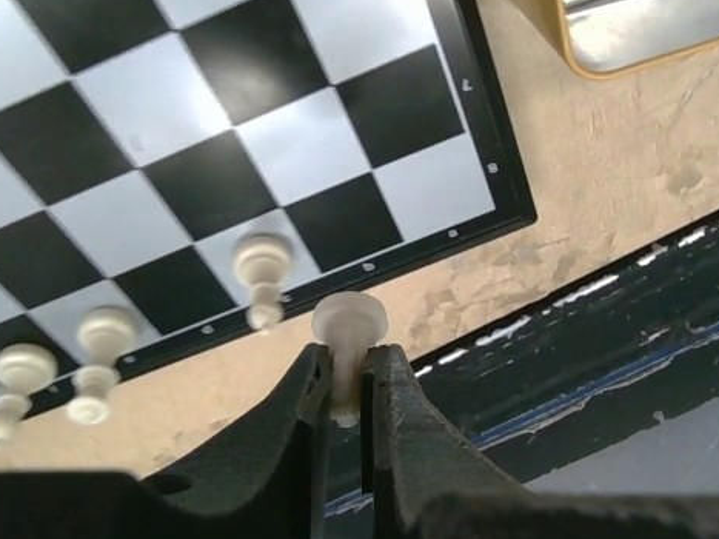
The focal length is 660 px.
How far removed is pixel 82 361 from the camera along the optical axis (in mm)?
246

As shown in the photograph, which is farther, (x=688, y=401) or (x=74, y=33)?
(x=688, y=401)

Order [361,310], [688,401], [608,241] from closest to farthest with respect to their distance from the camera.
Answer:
[361,310], [608,241], [688,401]

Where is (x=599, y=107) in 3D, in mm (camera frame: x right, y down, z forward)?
(83, -56, 221)

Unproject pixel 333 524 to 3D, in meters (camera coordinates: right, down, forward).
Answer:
(-0.013, 0.133, 0.352)

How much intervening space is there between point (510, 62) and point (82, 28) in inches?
4.91

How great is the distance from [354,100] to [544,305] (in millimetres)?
134

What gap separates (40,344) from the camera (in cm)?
23.8

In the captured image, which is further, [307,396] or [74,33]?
[74,33]

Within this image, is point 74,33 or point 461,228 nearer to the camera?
point 74,33

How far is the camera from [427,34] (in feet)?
0.60

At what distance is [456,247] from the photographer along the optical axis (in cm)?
23.2

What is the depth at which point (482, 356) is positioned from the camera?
0.29m

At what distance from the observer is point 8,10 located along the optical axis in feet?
0.54

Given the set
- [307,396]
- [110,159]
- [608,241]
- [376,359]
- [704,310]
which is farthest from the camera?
[704,310]

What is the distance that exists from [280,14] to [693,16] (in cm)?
10.9

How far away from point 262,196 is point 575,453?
0.23 metres

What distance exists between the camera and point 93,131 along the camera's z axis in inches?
7.46

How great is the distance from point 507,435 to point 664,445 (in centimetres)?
9.5

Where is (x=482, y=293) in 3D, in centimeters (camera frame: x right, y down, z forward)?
(5.1, 1.0, 27.2)

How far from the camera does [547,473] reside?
349 millimetres

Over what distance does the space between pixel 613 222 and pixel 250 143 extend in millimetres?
146

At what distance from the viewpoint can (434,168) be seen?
0.692 feet
